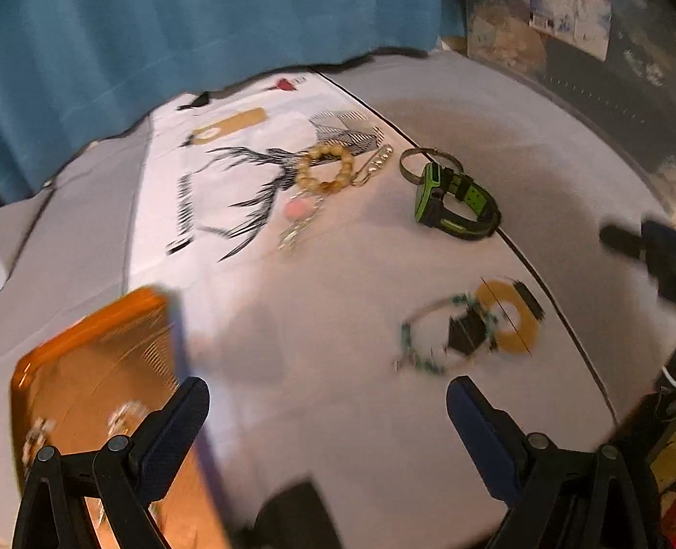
Compare the point at <130, 108> with the point at <112, 377>: which one is closer to the camera? Reply in plain English.
From the camera's viewpoint, the closer of the point at <130, 108> and the point at <112, 377> is the point at <112, 377>.
Compute the depth of the point at <166, 258> in camera coordinates. Report lengths in centimetres. A rough figure will do. Reply in plain English.
Measured from the camera, the point at <166, 258> is 23 cm away.
Which one's nearer, the point at <115, 338> or the point at <297, 184>? Reply in plain English.
Of the point at <115, 338> and the point at <297, 184>, nearest the camera position is the point at <115, 338>.
Depth estimate for the point at <232, 482>, please. Report lengths in centimetres. A rough figure will do. Reply in plain English.
Relative to the camera, the point at <232, 482> sits at a depth of 13 cm.
Is it more than 5.6 cm from the camera to the point at <476, 515>? Reply YES or NO.
YES.
